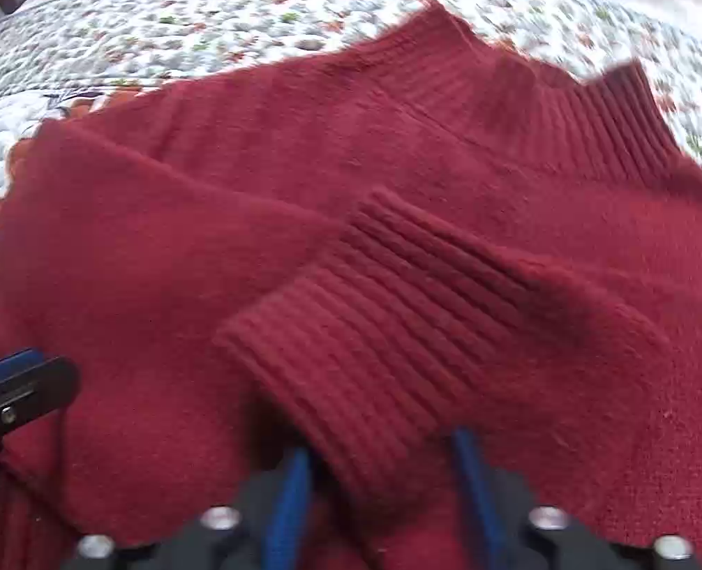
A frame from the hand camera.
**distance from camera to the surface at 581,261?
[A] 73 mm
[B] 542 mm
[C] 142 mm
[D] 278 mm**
C

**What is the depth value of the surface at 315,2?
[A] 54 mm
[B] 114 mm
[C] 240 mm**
C

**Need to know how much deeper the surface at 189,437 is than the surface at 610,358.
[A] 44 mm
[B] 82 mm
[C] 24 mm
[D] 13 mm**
C

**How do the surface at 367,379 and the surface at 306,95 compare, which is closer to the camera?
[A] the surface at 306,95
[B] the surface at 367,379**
B

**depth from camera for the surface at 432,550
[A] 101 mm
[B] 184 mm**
A

